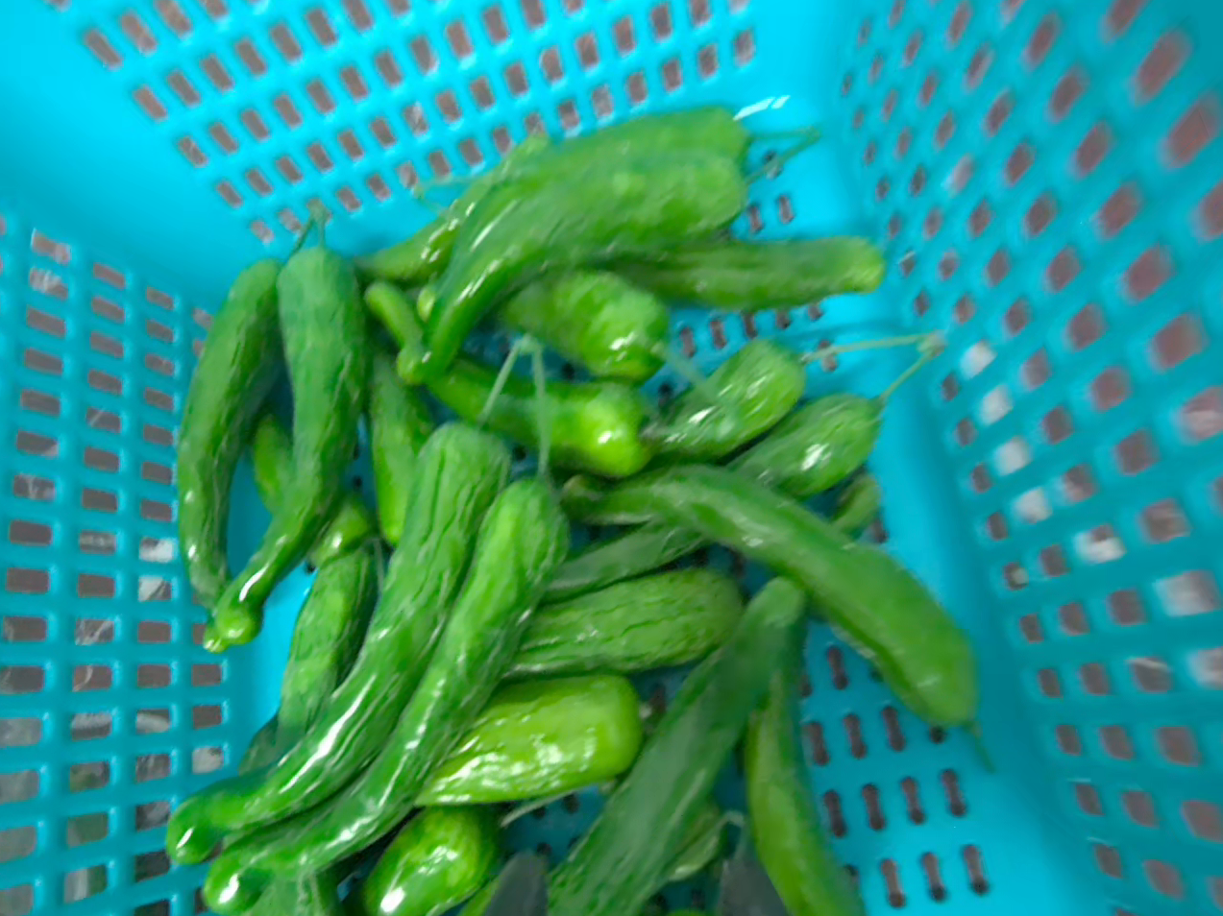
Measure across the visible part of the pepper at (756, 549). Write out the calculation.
Real size ≈ 8.7 cm
Endpoints: (635, 479), (976, 678)
Apparent size = √((976 − 635)² + (678 − 479)²) = 395 px
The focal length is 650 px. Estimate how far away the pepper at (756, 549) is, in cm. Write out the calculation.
Distance from the camera = focal length × real size / apparent size = 650 × 8.7 / 395 = 14.3 cm
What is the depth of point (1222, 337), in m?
0.09
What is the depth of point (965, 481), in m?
0.15
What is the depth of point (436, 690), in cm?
13.3
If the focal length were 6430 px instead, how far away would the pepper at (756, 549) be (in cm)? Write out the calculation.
Distance from the camera = focal length × real size / apparent size = 6430 × 8.7 / 395 = 141.6 cm
